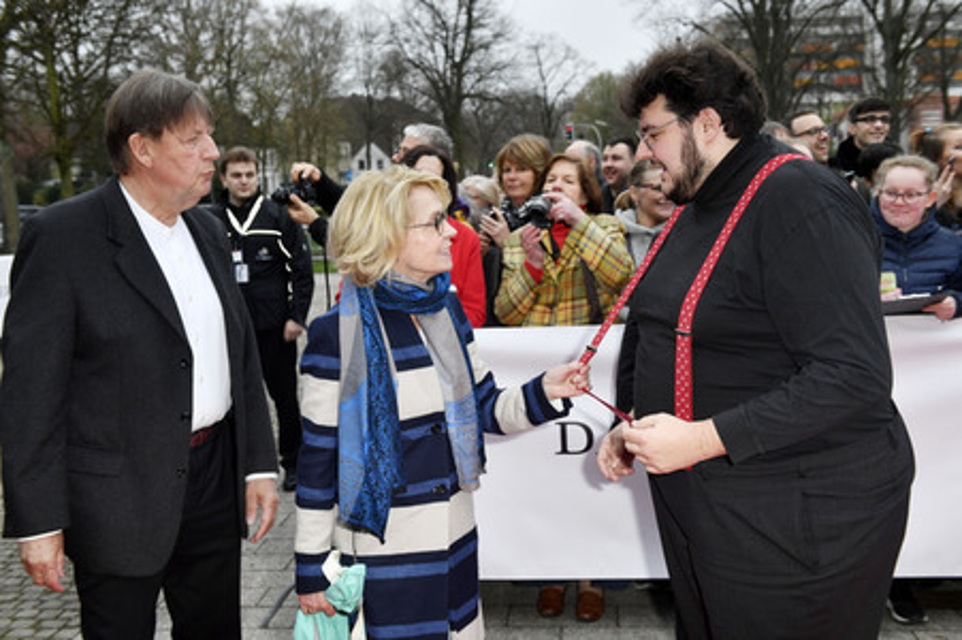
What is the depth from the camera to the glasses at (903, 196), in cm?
381.0
